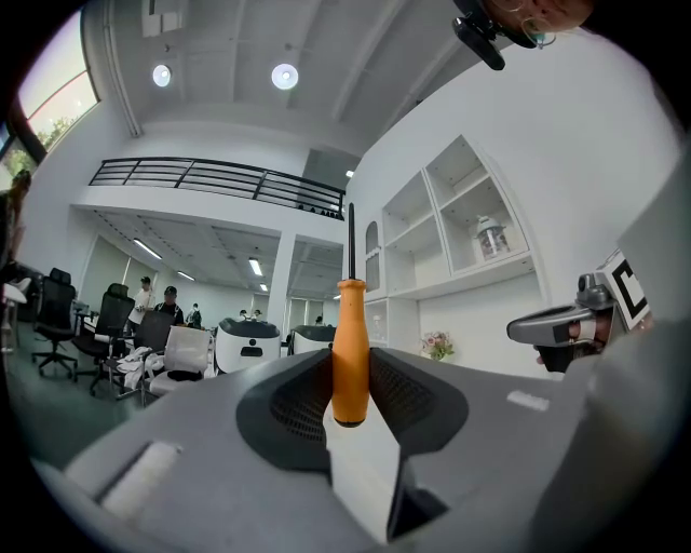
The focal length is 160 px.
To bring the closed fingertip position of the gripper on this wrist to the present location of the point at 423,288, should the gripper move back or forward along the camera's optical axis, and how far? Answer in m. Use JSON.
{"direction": "forward", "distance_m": 0.577}

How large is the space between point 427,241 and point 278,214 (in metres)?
2.07

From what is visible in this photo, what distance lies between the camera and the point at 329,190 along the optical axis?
9.541 feet

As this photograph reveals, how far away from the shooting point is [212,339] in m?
1.27

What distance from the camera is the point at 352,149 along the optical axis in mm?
3289

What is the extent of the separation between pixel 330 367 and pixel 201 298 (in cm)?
630.9

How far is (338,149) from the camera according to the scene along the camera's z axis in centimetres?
320.5

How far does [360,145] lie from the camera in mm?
3396

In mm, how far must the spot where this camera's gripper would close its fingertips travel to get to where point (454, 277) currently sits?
573

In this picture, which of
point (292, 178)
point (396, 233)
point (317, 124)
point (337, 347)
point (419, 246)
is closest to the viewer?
point (337, 347)

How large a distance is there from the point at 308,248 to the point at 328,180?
8.405ft

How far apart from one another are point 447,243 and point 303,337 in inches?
48.94

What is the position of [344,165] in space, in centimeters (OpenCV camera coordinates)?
(-8.1, -276.5, 372.6)

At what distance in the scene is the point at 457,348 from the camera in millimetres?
677

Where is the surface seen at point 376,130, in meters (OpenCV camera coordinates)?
(0.716, -3.666, 3.330)

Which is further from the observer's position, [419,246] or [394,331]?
[419,246]

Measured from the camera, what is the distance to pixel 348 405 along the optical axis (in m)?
0.09

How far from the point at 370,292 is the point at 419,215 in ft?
2.04

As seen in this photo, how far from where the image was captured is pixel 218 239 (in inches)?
104.78

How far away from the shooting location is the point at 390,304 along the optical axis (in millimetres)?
878

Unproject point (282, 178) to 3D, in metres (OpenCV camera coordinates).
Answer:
(-1.196, -1.730, 2.603)

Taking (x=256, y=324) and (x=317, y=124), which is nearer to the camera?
(x=256, y=324)

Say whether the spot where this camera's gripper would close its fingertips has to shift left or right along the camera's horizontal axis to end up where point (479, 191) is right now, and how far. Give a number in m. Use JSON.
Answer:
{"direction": "right", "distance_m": 0.505}

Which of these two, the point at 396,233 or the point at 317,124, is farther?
the point at 317,124

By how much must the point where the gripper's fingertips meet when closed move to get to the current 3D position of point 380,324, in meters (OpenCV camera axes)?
(0.192, 0.260, 0.857)

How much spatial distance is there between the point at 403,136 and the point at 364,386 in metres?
2.02

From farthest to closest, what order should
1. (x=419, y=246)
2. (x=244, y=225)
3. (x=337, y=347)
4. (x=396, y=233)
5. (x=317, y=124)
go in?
(x=317, y=124) → (x=244, y=225) → (x=396, y=233) → (x=419, y=246) → (x=337, y=347)
